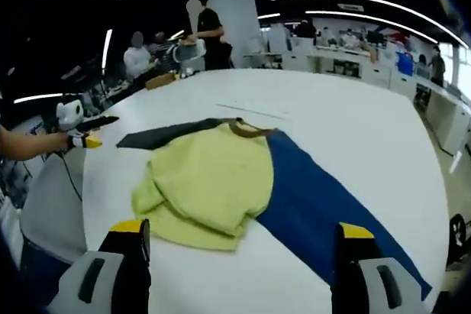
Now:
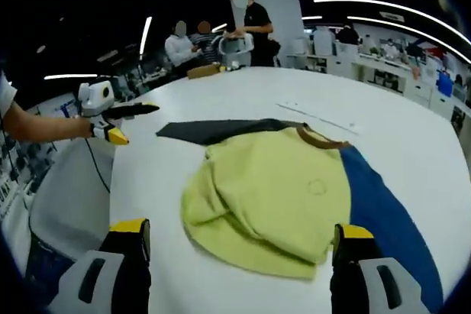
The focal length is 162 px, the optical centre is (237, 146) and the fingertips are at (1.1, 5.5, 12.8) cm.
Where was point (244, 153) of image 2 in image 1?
[181, 151]
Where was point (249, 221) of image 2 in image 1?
[178, 205]
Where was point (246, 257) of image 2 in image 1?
[179, 234]
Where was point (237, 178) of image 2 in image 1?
[172, 171]
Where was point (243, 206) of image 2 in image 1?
[174, 192]
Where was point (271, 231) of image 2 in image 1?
[197, 211]
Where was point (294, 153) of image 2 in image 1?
[225, 145]
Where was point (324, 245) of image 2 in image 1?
[241, 218]
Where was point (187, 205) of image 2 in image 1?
[137, 198]
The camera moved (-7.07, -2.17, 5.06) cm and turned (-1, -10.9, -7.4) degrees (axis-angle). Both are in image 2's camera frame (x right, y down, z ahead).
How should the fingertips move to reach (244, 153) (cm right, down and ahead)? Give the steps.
In image 1: (181, 151)
Lens distortion: too large to triangulate
Depth by eye ≈ 31.8 cm
Right of the camera = (x - centre x) × depth / focal length = (244 - 237) × 31.8 / 162 = 1.4 cm
Down from the camera = (y - centre y) × depth / focal length = (153 - 146) × 31.8 / 162 = 1.4 cm
From the fingertips = (right, down, depth) - fingertips = (1.4, 1.4, 31.8) - (1.1, 5.5, 12.8) = (0.3, -4.1, 19.0) cm
Between the fingers? no
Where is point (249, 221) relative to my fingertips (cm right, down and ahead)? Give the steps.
In image 1: (178, 205)
Lens distortion: too large to triangulate
Depth by eye ≈ 18.8 cm
Right of the camera ≈ 1.4 cm
Down from the camera ≈ 9.4 cm
From the fingertips = (right, down, depth) - fingertips = (1.4, 9.4, 18.8) - (1.1, 5.5, 12.8) = (0.3, 3.9, 6.0) cm
Between the fingers? no
